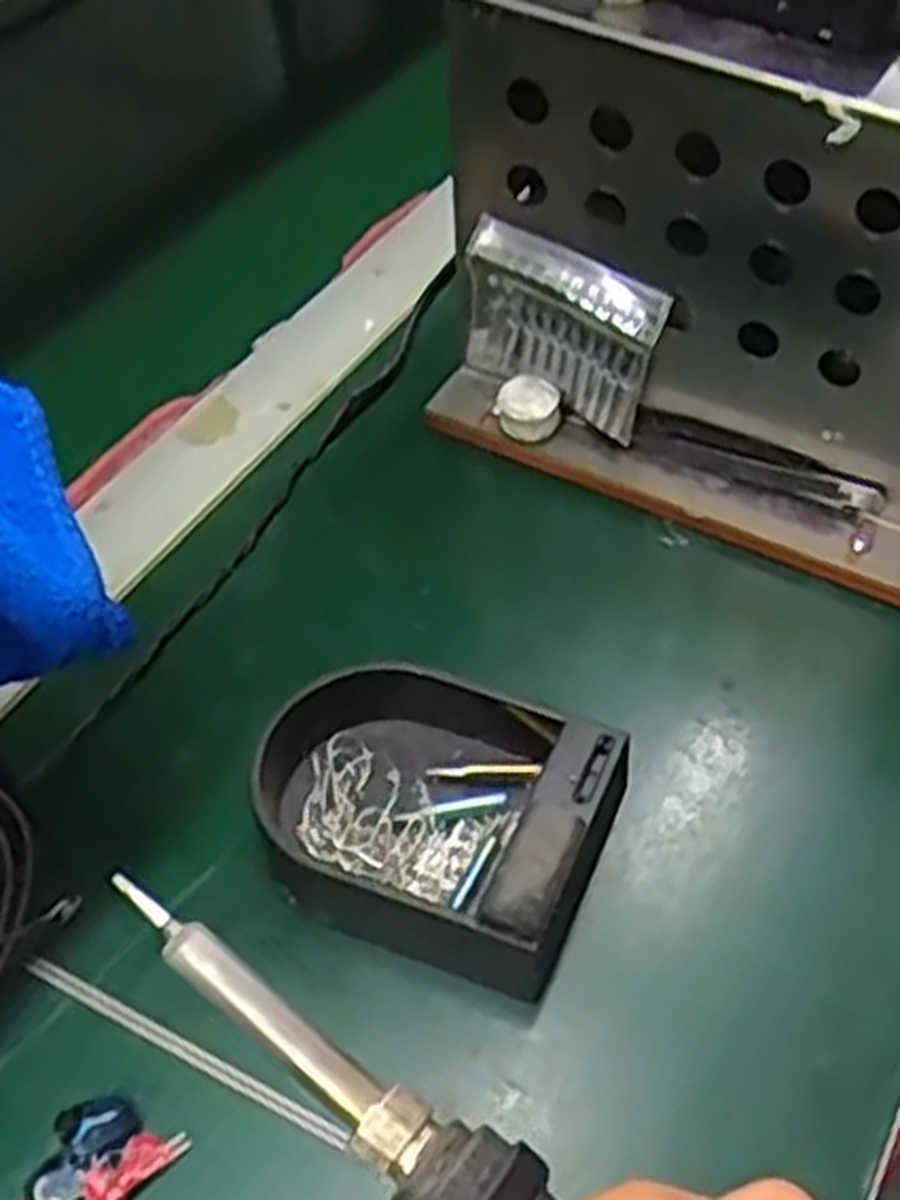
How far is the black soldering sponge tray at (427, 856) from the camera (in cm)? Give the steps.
Edge pixels: (260, 744), (592, 875)
Physical span ≈ 10.5 cm
Span in pixels = √((592 − 260)² + (875 − 744)²) = 357 px
Focal length ≈ 1250 px
Distance from the camera = focal length × physical span ÷ span in pixels = 1250 × 10.5 ÷ 357 = 36.8 cm
